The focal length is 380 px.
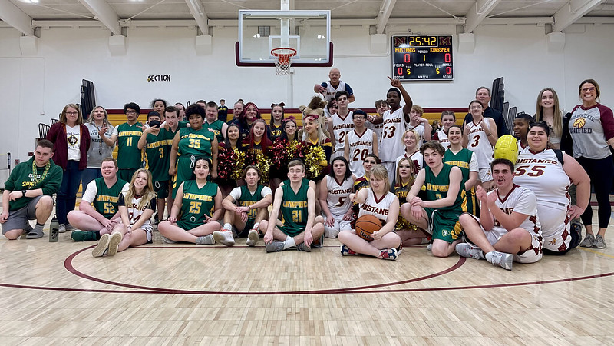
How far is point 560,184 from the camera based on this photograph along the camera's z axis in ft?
12.5

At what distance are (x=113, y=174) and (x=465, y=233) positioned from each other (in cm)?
434

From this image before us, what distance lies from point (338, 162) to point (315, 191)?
2.02 ft

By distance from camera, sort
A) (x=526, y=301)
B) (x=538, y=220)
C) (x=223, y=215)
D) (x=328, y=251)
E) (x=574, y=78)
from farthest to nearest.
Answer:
(x=574, y=78)
(x=223, y=215)
(x=328, y=251)
(x=538, y=220)
(x=526, y=301)

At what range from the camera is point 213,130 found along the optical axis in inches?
232

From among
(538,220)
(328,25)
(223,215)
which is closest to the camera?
(538,220)

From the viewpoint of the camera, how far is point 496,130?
538 cm

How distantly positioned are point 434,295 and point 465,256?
4.91 ft

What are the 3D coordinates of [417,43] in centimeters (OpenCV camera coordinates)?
(388, -455, 1338)

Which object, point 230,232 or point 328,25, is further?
point 328,25

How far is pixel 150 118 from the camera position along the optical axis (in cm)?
634

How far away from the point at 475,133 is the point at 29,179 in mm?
6205

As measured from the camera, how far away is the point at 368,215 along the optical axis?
4078 millimetres

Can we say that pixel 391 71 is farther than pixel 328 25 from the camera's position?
Yes

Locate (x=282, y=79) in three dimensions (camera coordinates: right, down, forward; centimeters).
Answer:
(-89, -333, 1355)

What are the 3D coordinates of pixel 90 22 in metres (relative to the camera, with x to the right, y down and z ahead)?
(-7.64, -5.29, 13.38)

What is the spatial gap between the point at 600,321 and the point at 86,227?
17.4 ft

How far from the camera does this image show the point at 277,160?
542cm

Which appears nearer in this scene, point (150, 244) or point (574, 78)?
point (150, 244)

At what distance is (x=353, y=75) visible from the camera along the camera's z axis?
1364cm

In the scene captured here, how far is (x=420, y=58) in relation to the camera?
43.9ft

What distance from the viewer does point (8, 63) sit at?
13.5 meters

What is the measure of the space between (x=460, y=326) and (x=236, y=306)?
4.50 feet
